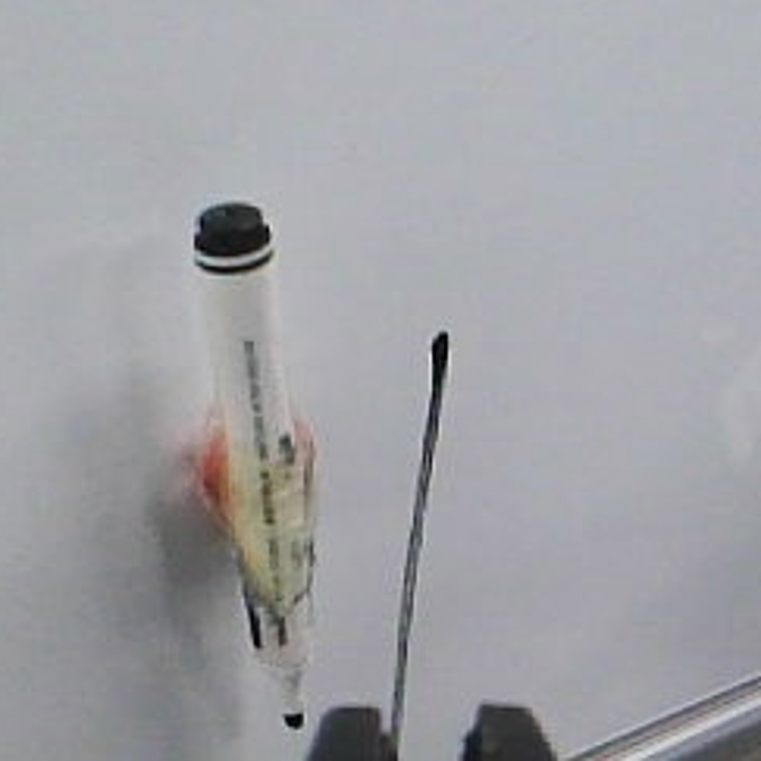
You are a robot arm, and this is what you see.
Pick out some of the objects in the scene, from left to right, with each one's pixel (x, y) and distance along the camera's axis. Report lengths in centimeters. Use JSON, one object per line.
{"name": "black marker cap", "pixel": [230, 236], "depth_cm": 29.3}
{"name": "white marker", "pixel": [258, 458], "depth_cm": 32.0}

